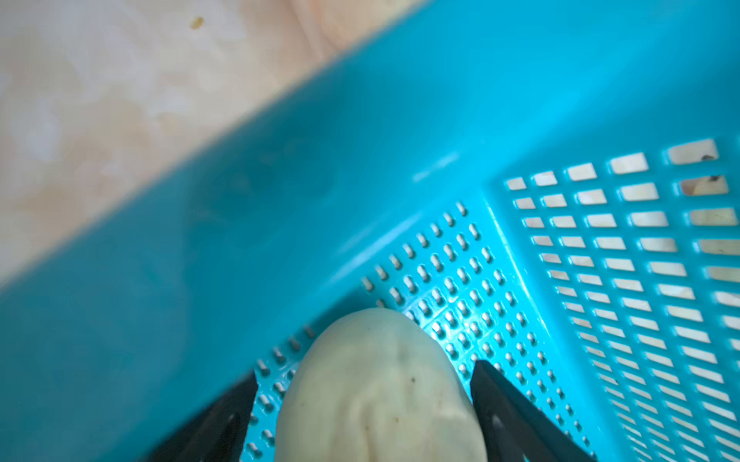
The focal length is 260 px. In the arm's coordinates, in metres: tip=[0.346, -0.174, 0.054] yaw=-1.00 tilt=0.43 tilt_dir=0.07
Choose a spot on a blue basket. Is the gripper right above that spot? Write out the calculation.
Blue basket: pixel (474, 225)
Going straight down, the gripper lands at: (349, 324)
Offset right in the image ≈ 0.069 m
Offset up in the image ≈ 0.046 m
Image right, in the arm's axes = (cos(yaw), sin(yaw)) = (cos(-1.00), sin(-1.00)) = (0.540, -0.841)
Image up, in the arm's axes = (-sin(yaw), cos(yaw)) = (0.841, 0.540)
Move = offset right * image right + offset up * image up = 0.069 * (0.540, -0.841) + 0.046 * (0.841, 0.540) = (0.076, -0.033) m
Goal = tip + move = (0.346, -0.174) + (0.076, -0.033) = (0.422, -0.207) m
Distance to move = sqrt(0.076^2 + (-0.033)^2) = 0.083 m
Lined up (within 0.02 m)? 0.083 >= 0.02, so no
